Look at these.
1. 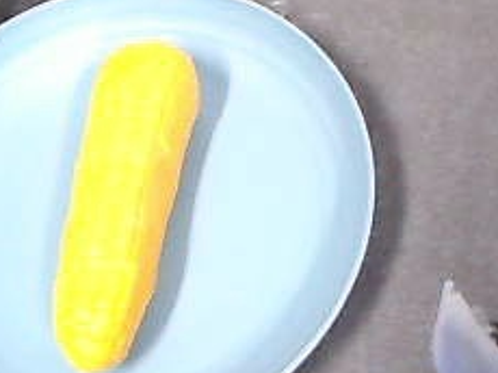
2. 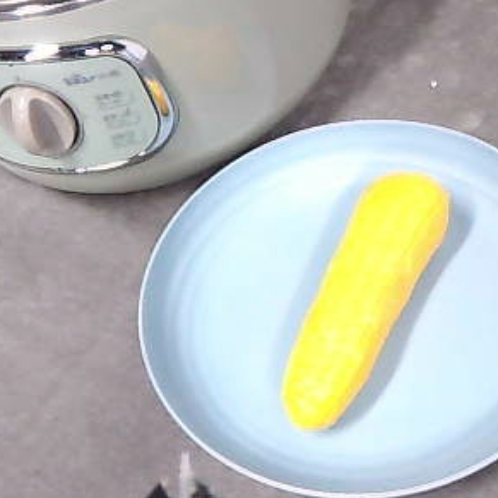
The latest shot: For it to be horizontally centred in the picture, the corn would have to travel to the left.
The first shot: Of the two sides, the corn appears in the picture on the left.
